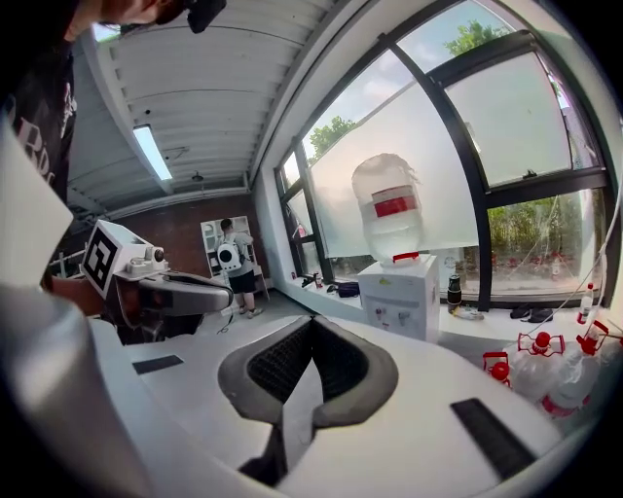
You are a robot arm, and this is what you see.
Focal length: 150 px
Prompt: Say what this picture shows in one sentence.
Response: It shows a wide-angle gripper view of a room with a water dispenser beside large windows, several bottles, and people at the left and in the background.

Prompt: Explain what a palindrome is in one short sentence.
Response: A palindrome is a word or phrase that reads the same forwards and backwards, such as "level".

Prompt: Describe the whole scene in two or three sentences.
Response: A fisheye view looks past a pale gripper with dark, textured fingers into a room with a ribbed white ceiling and large dark-framed windows. A water dispenser with a big clear bottle stands by the windows, and more clear bottles with red handles are gathered at the right. Another person stands with their back turned near a white shelf in the background, while someone in a dark shirt is partly visible at the upper left.

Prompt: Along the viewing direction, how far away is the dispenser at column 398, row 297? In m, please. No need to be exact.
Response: 0.52

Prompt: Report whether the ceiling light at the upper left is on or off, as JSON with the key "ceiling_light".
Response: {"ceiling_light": "on"}

